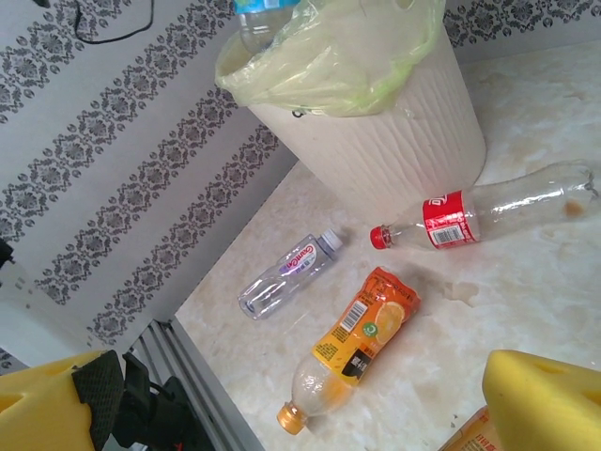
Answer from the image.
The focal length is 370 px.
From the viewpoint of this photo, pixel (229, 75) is 38.2 centimeters away.
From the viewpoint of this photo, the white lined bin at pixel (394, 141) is 41.4 centimeters away.
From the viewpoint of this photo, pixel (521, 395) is 7.9 centimeters away.
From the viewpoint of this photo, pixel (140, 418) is 46.8 centimeters away.
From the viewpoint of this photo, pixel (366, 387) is 40.7 centimeters away.
